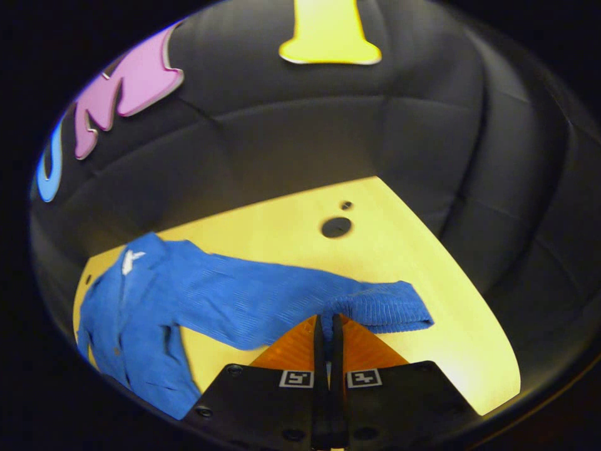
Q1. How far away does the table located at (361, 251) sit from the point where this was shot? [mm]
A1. 298

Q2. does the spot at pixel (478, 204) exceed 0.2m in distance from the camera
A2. Yes.

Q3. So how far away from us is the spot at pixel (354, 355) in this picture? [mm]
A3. 78

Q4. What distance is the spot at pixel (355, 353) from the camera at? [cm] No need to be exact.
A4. 8

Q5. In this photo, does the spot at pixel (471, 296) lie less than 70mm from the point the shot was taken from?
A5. No.

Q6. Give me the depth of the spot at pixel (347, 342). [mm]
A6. 93

